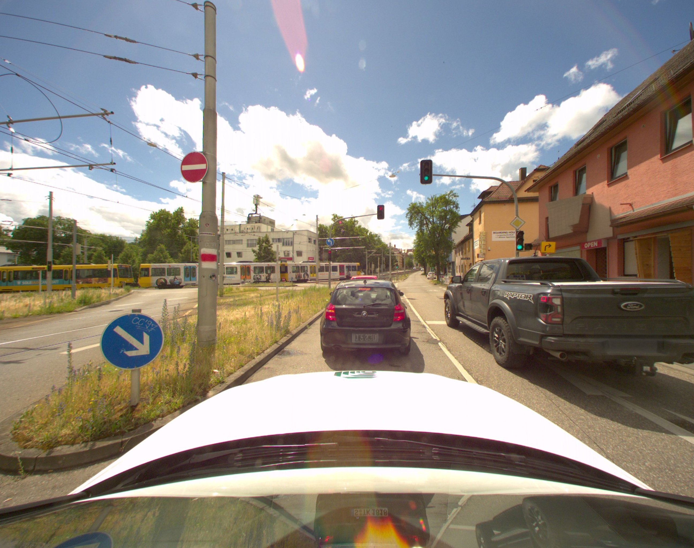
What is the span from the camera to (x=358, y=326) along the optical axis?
4.48 m

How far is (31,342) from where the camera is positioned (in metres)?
6.07

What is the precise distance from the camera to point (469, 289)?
583 centimetres

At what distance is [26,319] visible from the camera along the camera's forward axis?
31.2 feet

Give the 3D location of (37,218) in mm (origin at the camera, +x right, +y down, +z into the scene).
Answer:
(-78991, -13332, 65335)

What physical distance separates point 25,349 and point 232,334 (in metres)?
4.37

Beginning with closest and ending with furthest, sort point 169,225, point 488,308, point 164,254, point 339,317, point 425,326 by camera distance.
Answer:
point 339,317
point 488,308
point 425,326
point 164,254
point 169,225

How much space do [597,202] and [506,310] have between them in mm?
10293

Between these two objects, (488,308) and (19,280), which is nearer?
(488,308)

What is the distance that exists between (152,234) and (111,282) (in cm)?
4793

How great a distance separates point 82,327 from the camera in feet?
26.2

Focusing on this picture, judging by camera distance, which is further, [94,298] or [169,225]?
[169,225]

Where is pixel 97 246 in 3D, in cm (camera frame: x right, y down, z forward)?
(-7287, -739, 7422)

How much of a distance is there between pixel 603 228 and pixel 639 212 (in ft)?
3.30

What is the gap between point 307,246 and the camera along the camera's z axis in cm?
6921

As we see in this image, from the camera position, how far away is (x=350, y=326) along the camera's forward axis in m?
4.60

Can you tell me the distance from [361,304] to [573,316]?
286cm

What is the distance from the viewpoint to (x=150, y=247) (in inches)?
2691

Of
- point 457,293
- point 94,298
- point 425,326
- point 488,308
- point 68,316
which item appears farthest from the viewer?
point 94,298

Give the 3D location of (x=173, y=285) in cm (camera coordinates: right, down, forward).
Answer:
(-2433, 173, 3536)

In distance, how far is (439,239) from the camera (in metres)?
35.9

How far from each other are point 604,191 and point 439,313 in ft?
26.0

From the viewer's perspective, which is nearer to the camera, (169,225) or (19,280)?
(19,280)
